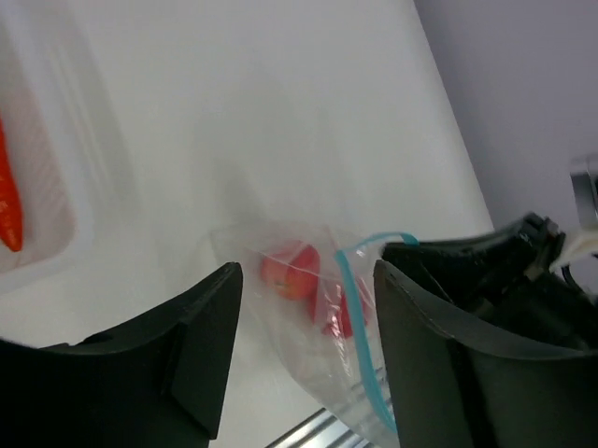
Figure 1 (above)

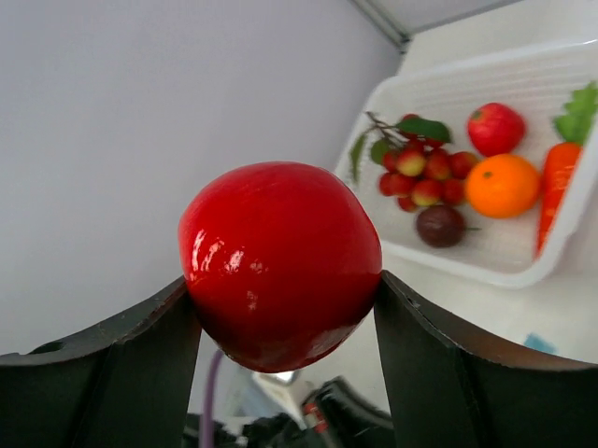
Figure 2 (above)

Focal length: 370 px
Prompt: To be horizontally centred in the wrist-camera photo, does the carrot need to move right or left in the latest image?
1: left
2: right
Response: 1

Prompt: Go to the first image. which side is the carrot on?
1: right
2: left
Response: 2

